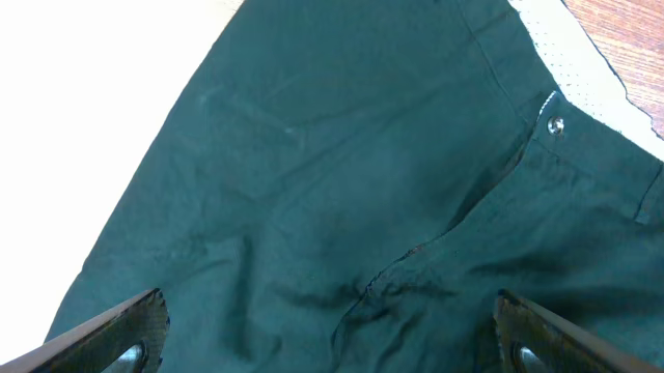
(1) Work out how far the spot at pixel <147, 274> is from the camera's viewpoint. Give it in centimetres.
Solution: Approximately 21.6 centimetres.
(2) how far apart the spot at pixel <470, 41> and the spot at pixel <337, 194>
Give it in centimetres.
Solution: Just about 14.2 centimetres.
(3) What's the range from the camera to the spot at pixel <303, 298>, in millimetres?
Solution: About 230 millimetres.
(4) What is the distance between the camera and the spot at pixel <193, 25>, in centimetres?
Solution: 20.5 centimetres, roughly.
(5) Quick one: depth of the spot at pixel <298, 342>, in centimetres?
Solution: Depth: 22.9 centimetres.
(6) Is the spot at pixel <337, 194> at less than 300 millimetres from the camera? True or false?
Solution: true
